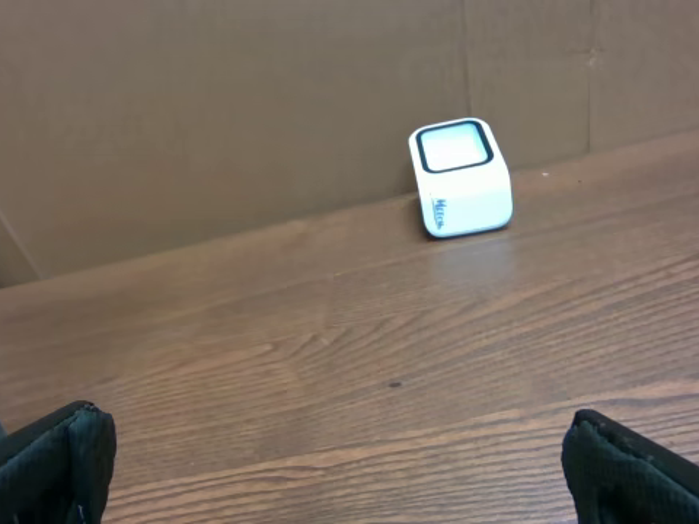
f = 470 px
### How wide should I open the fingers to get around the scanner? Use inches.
3.5 inches

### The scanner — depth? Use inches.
18.5 inches

